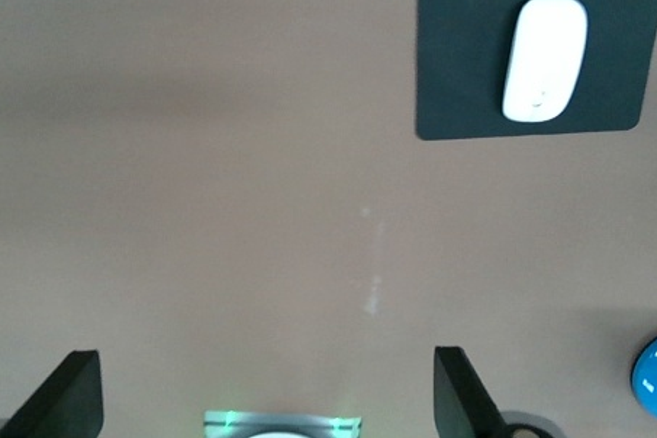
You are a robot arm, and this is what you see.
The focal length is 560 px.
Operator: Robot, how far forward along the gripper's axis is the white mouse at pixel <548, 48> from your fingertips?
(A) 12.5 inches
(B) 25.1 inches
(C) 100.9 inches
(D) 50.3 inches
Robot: A
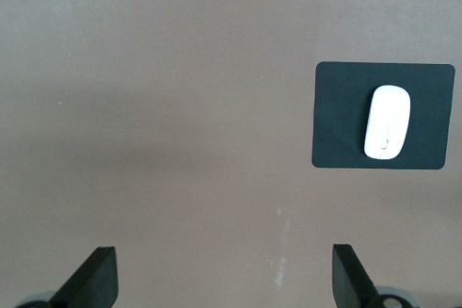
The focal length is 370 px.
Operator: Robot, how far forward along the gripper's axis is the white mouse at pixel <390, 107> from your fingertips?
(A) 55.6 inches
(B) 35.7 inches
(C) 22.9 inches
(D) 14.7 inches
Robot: D
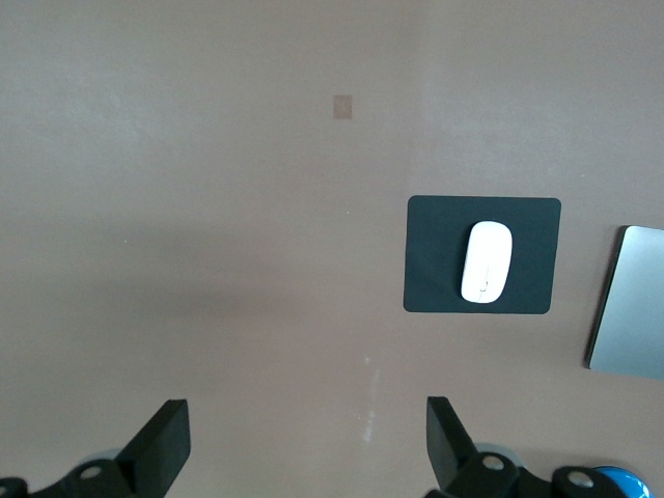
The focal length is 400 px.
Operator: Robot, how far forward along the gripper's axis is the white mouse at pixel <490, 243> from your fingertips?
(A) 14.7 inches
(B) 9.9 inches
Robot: A
